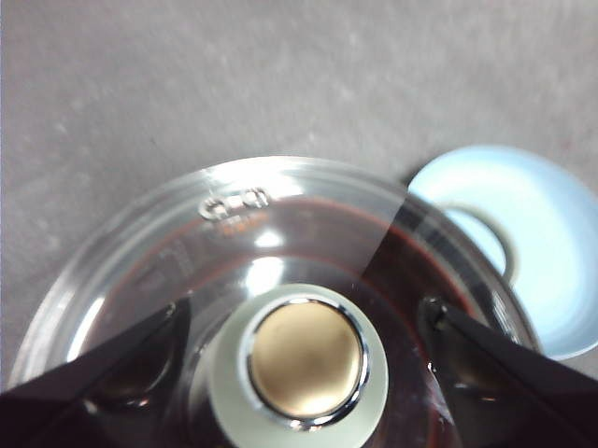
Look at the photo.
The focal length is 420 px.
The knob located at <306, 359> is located 2.8 centimetres from the end effector's fingertips.
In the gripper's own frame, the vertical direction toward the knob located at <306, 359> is down.
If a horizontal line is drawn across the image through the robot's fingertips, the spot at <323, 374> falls below it.
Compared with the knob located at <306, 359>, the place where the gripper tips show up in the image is higher.
